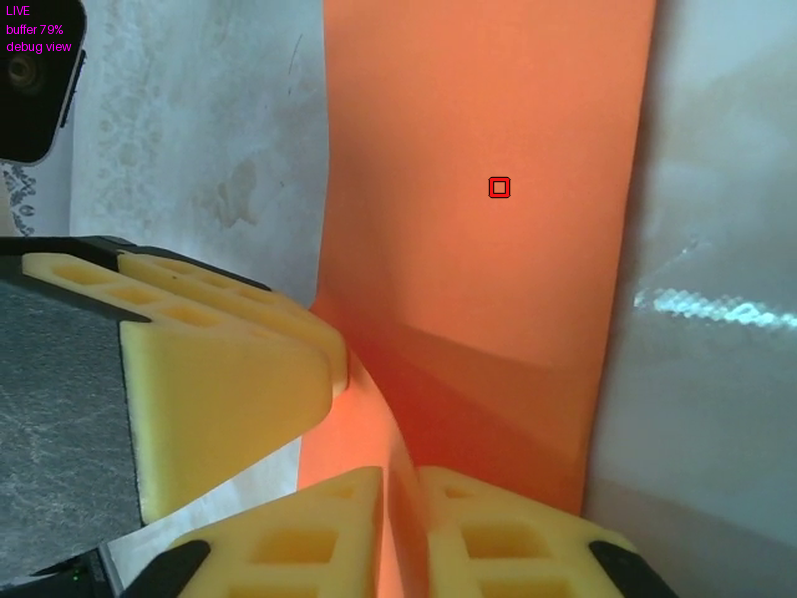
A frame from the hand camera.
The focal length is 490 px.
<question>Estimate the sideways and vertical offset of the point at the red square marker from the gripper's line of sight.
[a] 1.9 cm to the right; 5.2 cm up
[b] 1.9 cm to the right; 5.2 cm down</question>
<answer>a</answer>
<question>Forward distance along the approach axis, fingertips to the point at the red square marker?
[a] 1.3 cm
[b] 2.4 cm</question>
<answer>b</answer>
